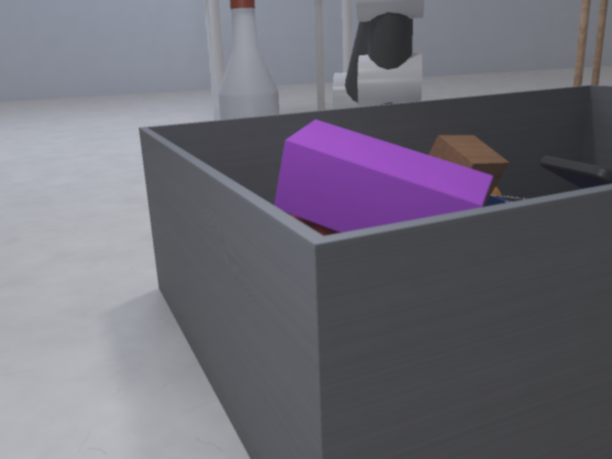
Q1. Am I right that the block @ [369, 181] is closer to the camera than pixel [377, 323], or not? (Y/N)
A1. N

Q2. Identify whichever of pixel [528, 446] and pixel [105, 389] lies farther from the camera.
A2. pixel [105, 389]

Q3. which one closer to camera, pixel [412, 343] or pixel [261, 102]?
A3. pixel [412, 343]

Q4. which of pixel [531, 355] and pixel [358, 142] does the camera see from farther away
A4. pixel [358, 142]

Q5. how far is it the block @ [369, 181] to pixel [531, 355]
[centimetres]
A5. 13.8 cm

